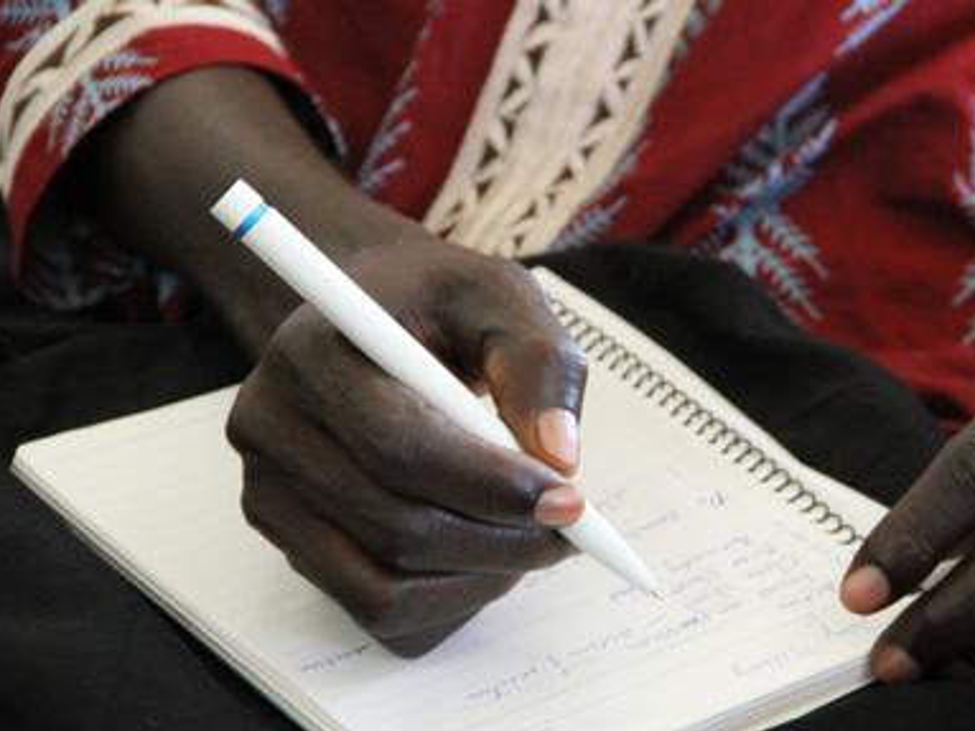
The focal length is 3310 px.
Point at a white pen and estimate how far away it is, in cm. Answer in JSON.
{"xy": [395, 350], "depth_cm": 73.0}
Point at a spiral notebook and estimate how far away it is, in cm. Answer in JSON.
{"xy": [540, 638], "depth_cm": 76.6}
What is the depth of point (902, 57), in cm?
90.0
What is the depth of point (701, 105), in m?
0.904
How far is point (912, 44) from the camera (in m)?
0.897
